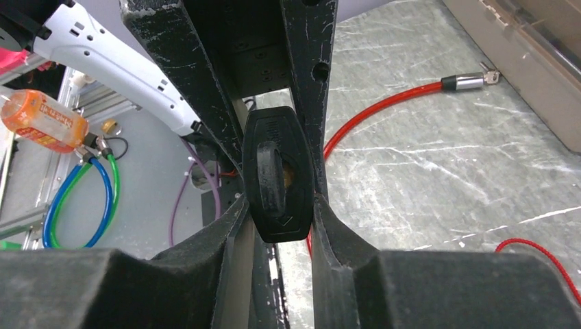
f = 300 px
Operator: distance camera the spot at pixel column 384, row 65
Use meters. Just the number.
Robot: 0.568
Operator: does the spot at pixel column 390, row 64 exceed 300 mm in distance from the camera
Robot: yes
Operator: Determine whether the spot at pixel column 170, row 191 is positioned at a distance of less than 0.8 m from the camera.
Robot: yes
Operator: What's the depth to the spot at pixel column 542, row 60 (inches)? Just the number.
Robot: 14.4
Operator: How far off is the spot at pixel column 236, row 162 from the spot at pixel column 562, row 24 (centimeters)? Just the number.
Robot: 43.1
